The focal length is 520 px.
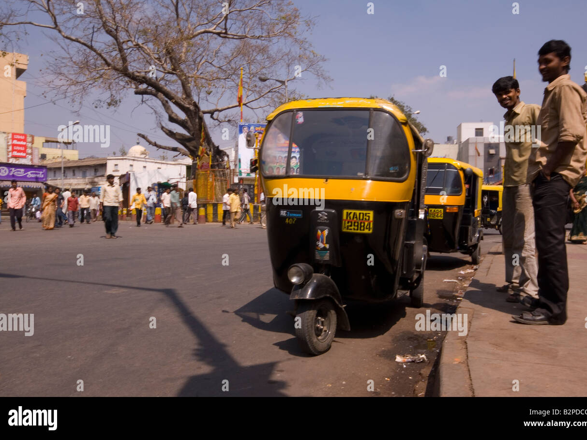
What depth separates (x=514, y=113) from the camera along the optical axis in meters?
5.57

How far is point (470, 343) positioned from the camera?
3.95m

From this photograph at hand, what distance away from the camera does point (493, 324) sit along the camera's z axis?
4.51 metres

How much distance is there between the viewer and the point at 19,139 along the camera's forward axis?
43.0m

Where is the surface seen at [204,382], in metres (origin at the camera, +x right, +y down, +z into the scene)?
(-0.63, 1.15, 3.70)

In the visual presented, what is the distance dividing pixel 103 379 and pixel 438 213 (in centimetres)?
718

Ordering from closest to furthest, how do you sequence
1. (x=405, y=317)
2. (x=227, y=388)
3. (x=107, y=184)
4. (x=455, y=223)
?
(x=227, y=388) < (x=405, y=317) < (x=455, y=223) < (x=107, y=184)

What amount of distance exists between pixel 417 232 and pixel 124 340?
126 inches

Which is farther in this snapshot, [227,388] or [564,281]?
[564,281]

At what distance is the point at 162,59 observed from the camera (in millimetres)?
25564

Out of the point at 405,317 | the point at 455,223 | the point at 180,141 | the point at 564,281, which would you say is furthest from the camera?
the point at 180,141

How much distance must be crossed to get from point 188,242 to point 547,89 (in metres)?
10.7

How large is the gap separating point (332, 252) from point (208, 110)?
27469 mm

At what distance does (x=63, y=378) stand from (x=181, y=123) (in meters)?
28.0

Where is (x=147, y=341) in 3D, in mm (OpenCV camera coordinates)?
(-1310, 1091, 4704)

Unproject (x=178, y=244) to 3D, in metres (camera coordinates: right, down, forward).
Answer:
(-2.89, 0.63, 13.14)

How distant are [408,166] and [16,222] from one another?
96.7 feet

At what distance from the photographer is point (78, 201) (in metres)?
28.5

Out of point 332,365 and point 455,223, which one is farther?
point 455,223

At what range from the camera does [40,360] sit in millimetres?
4141

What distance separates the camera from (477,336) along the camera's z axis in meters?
4.14

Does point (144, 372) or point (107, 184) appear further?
point (107, 184)

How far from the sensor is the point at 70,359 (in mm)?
4170
